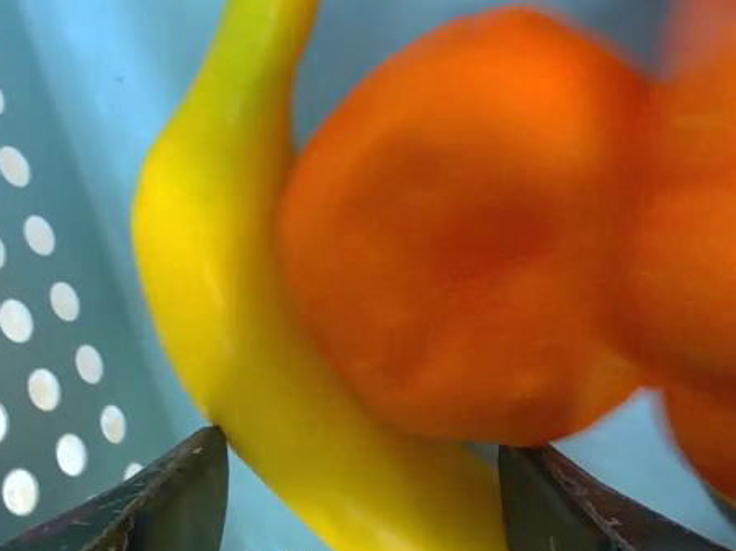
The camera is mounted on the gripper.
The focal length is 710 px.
(1) If a spotlight sweeping sideways lit the orange at 458,226 first and then the yellow banana, which way was it moving, right or left?
Solution: Left.
(2) Were the yellow banana exchanged with an item placed at the very middle of the picture, in which direction, left or right, would the item be carried?
Solution: Left.
